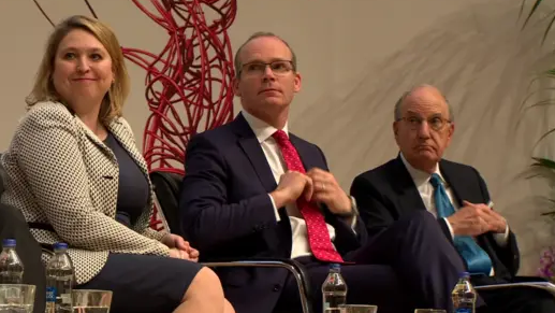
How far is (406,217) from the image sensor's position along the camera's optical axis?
22.9 ft

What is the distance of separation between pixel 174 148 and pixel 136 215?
2.69 metres

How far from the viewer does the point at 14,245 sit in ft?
17.3

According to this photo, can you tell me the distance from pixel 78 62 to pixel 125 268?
846 mm

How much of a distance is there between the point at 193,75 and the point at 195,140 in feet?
6.34

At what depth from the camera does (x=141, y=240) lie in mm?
6340

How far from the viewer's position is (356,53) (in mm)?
11873

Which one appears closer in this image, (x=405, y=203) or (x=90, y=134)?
(x=90, y=134)

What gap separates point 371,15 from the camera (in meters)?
11.9

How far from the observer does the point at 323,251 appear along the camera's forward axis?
7345 mm

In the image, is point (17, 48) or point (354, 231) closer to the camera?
point (354, 231)

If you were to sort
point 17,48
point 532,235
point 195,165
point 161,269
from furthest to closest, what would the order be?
point 532,235 > point 17,48 > point 195,165 > point 161,269

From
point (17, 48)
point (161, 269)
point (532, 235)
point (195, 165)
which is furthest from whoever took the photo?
point (532, 235)

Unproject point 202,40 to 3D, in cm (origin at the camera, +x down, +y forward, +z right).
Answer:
(-50, 927, -32)

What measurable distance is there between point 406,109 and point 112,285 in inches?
112

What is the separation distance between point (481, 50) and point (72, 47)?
5658mm

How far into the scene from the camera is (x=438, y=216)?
26.8 ft

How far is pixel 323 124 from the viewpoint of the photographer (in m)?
11.7

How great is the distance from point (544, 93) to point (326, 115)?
129 centimetres

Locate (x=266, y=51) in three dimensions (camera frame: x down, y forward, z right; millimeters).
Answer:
(-388, 7962, -40)

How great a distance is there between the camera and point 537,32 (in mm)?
12055

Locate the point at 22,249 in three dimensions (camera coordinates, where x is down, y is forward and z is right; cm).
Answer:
(23, 543, -64)

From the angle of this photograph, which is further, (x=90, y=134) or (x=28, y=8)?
(x=28, y=8)
